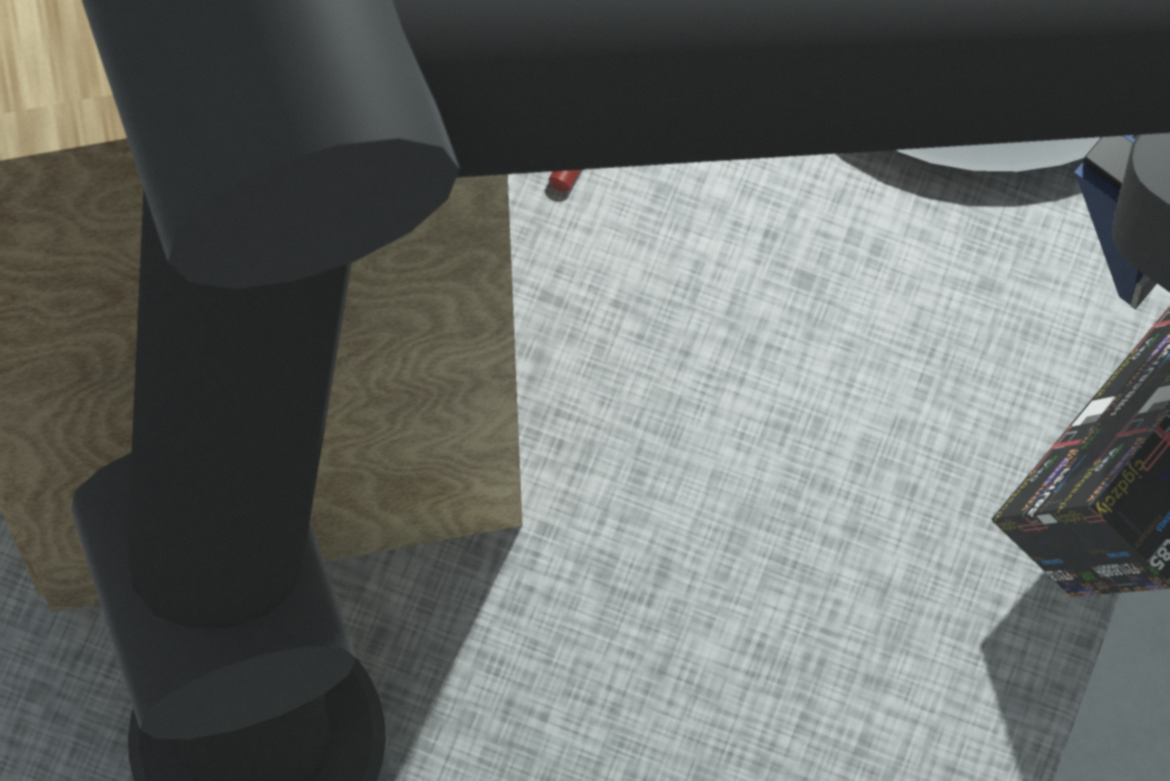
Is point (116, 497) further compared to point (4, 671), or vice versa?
point (4, 671)

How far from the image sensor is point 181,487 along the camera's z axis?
0.998 m

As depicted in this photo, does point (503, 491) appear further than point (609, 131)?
Yes

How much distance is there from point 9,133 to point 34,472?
8.91 inches

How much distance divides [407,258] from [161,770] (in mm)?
248

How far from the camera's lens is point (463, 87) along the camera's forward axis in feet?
2.742

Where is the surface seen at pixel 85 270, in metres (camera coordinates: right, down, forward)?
(-0.134, -0.032, 1.064)

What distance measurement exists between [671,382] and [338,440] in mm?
168

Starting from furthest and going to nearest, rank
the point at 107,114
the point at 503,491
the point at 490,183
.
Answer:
the point at 503,491 → the point at 490,183 → the point at 107,114

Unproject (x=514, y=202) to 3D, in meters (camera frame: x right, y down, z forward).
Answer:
(-0.025, -0.065, 1.378)

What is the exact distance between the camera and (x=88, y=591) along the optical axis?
131.3cm

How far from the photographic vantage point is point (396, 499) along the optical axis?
4.222 feet

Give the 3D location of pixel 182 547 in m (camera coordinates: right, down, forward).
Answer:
(-0.105, 0.041, 1.036)

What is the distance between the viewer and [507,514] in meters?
1.323

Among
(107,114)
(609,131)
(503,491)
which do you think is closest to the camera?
(609,131)

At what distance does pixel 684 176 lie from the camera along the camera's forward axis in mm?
1381

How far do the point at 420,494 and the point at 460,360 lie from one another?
0.115m

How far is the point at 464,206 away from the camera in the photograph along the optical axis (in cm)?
107.4

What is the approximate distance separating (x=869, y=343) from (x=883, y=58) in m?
0.463

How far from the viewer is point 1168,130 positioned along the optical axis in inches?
38.59

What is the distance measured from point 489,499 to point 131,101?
0.500 m

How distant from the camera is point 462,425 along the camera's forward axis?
1234 mm

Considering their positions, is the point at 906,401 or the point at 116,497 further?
the point at 906,401
